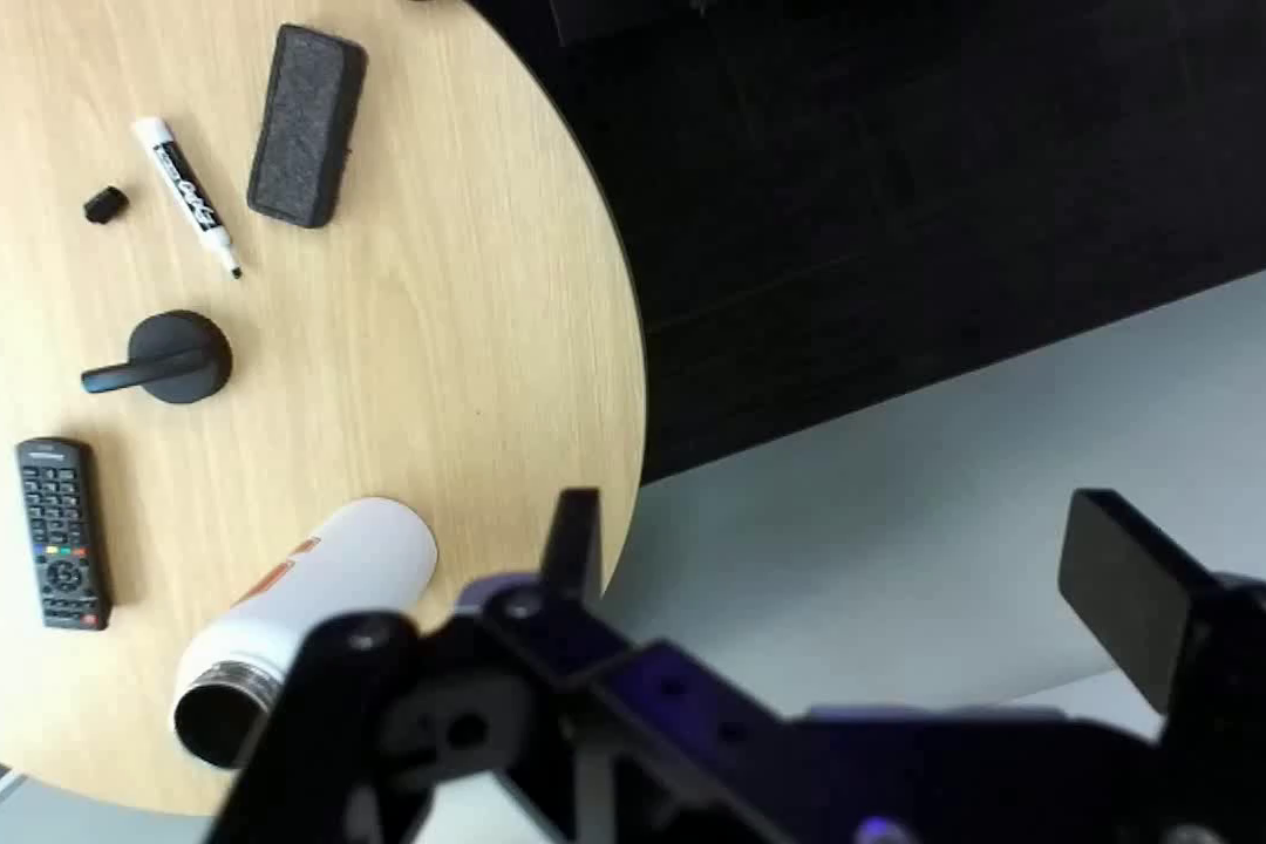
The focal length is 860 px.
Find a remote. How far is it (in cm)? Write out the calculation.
Location: (63, 532)
Endpoints: (52, 437), (76, 630)
Apparent size = sqrt((76 - 52)^2 + (630 - 437)^2) = 194 px
Physical size: about 15.8 cm
Distance from the camera = focal length * physical size / apparent size = 860 * 15.8 / 194 = 70.0 cm
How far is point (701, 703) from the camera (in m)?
0.089
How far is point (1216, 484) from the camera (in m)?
0.764
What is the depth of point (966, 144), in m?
1.282
